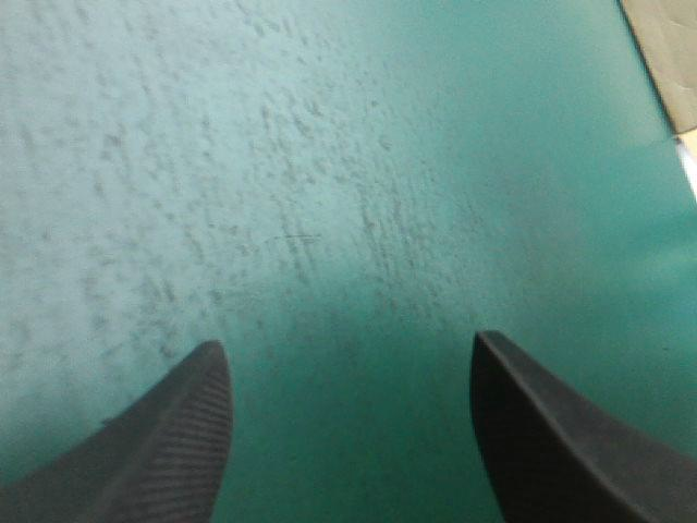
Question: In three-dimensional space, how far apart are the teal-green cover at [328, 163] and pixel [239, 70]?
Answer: Close to 2.4in.

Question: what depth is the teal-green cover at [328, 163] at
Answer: About 10.7in from the camera.

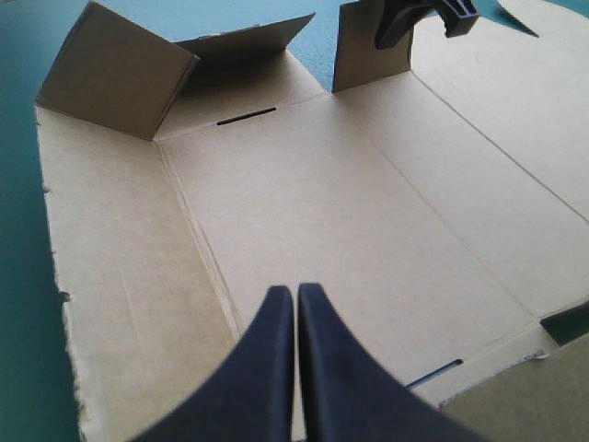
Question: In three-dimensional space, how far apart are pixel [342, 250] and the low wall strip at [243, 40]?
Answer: Close to 9.5in.

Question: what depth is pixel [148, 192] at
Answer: About 14.0in from the camera.

